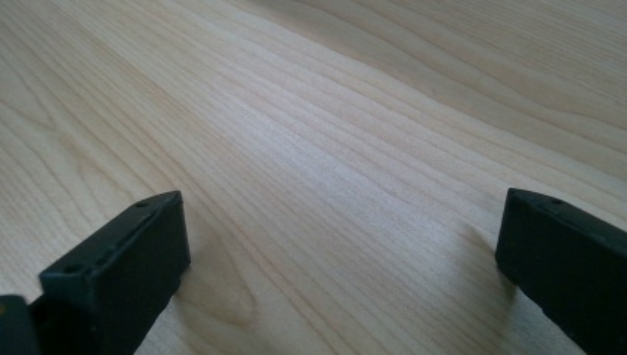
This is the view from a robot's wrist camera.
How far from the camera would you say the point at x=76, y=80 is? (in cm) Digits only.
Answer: 13.2
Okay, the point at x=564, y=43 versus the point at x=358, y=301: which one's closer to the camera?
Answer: point at x=358, y=301
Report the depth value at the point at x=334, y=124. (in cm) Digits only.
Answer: 12.2
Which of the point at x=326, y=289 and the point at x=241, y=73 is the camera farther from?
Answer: point at x=241, y=73
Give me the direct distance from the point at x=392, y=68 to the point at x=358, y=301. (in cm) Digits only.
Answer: 9.3
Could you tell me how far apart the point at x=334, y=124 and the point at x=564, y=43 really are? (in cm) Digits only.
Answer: 11.1
